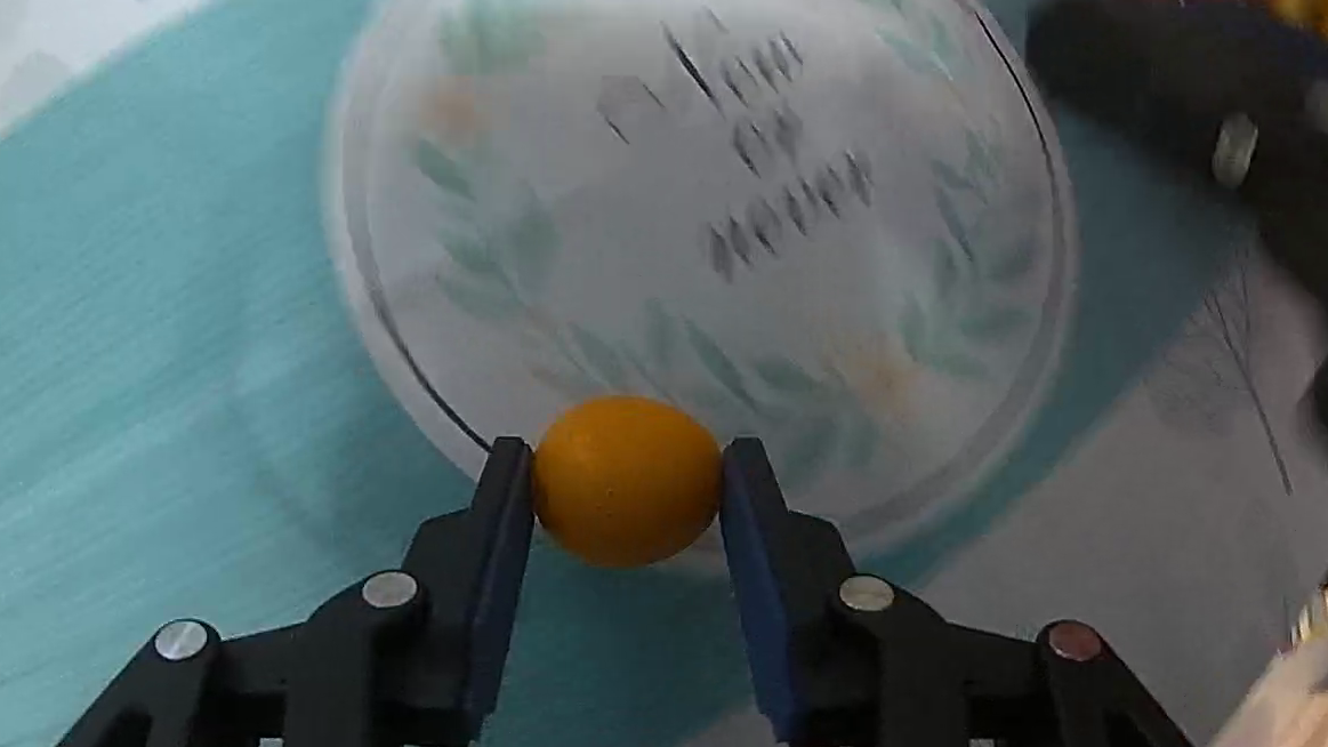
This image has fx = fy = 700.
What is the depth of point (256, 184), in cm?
15.7
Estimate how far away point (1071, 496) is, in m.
0.151
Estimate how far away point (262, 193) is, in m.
0.157
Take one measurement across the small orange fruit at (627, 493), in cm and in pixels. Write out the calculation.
Actual size ≈ 3.0 cm
Opposite edges: (627, 395), (627, 568)
Apparent size = 568 - 395 = 173 px
